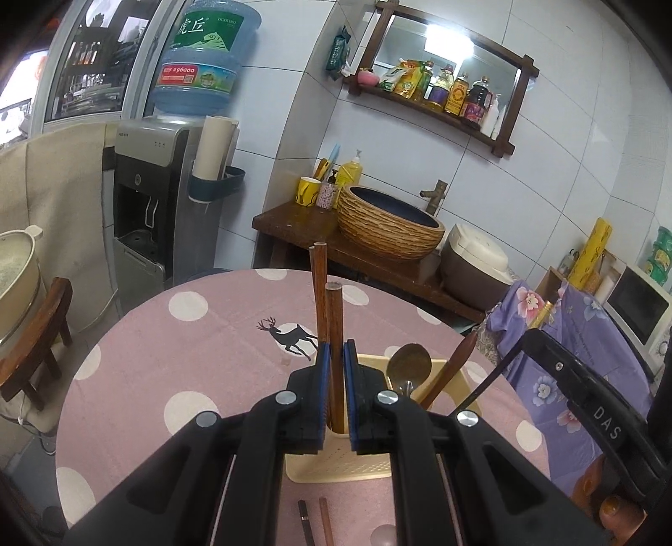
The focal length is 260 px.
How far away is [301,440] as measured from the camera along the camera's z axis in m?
0.06

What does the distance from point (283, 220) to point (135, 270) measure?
55.8cm

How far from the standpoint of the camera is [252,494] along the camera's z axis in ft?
0.13

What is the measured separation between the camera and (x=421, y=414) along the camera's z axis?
0.07 m

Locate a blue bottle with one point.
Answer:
[201, 54]

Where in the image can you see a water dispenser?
[168,201]

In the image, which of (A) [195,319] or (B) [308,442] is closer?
(B) [308,442]

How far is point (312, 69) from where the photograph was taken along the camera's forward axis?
600 millimetres

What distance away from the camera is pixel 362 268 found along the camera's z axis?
0.75 m

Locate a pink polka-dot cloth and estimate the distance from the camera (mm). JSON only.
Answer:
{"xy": [189, 336], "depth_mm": 327}

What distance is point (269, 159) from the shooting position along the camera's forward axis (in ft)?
2.40

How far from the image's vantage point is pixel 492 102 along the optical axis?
2.315 feet

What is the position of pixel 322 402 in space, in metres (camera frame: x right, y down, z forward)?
(-0.005, 0.038, 0.076)

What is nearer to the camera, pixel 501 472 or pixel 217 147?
pixel 501 472

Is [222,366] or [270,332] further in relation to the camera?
[270,332]

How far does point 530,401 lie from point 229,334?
40.46 inches

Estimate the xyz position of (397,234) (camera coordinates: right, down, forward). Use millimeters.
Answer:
(174, -137, 720)

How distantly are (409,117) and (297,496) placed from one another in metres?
1.21

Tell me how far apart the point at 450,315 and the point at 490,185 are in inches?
25.40

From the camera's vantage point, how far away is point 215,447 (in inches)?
2.10
